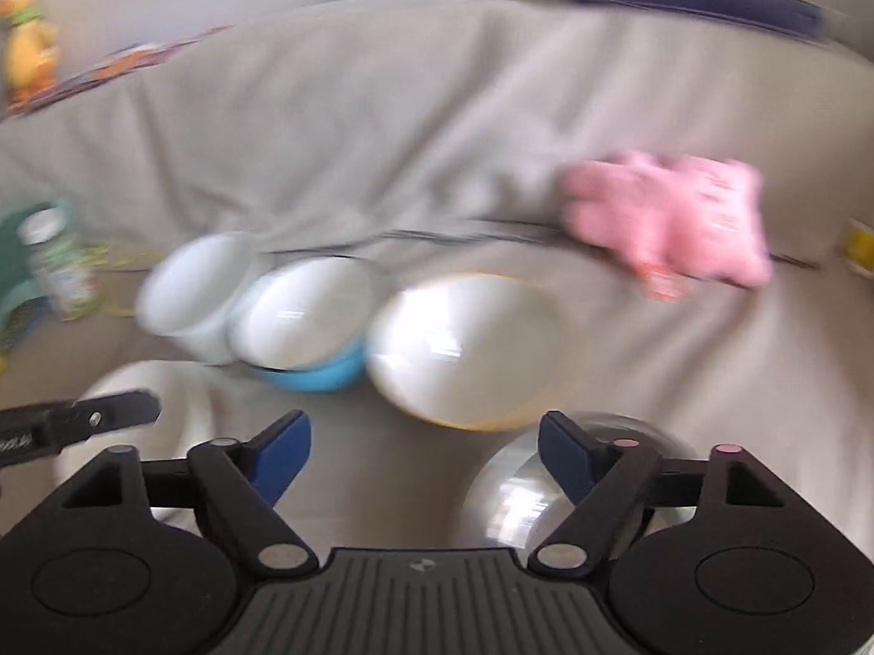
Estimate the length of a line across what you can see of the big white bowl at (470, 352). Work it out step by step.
Real size ≈ 16.3 cm
Edge pixels: (367, 351), (567, 351)
Apparent size = 567 − 367 = 200 px
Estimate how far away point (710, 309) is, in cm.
43.9
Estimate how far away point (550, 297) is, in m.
0.391
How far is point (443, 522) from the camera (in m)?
0.331
